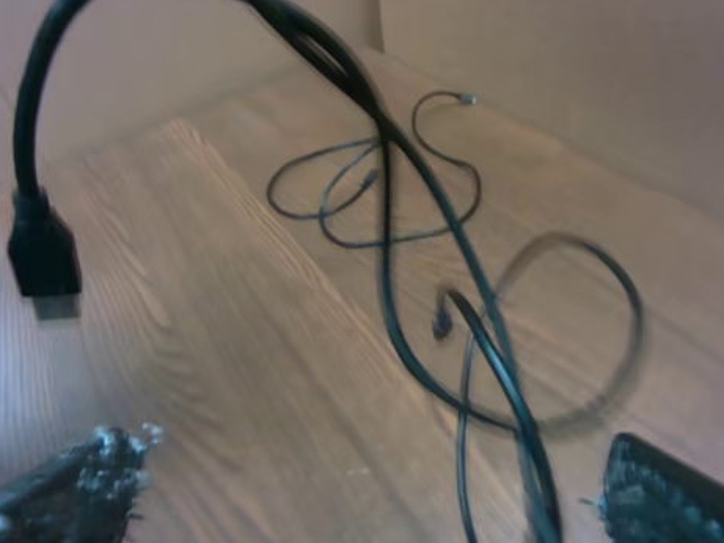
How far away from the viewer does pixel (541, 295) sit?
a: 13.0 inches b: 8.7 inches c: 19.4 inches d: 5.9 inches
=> c
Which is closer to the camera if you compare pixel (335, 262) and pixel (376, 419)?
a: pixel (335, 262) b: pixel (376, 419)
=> b
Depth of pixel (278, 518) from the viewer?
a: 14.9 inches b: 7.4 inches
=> a
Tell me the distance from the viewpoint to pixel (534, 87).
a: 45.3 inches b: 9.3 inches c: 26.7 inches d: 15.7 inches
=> c
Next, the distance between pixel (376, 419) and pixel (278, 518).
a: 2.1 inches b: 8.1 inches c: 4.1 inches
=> c
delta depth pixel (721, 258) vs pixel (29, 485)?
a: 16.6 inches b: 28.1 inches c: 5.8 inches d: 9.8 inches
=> a
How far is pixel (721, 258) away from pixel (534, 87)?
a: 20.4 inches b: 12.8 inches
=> b
